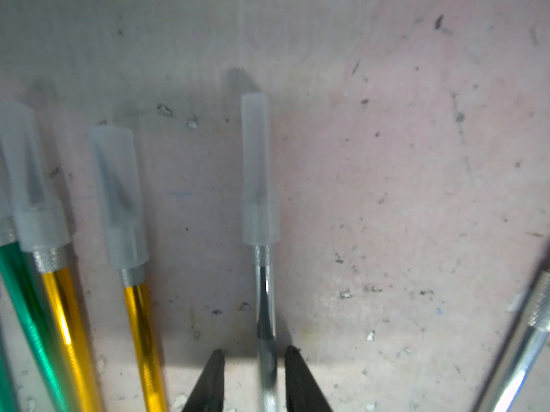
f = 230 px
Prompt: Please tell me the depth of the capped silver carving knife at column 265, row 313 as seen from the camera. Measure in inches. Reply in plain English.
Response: Approximately 3.3 inches.

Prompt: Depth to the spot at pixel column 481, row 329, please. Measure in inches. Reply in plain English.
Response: Looks like 3.8 inches.

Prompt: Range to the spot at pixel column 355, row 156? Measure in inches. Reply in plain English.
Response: Looks like 3.1 inches.

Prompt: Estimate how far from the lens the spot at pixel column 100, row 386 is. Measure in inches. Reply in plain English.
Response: That's 3.4 inches.

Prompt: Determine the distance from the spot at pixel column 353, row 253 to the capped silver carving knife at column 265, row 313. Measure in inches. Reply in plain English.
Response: About 1.5 inches, straight-line.

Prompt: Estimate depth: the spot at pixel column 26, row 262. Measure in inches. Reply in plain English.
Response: I'd say 2.9 inches.

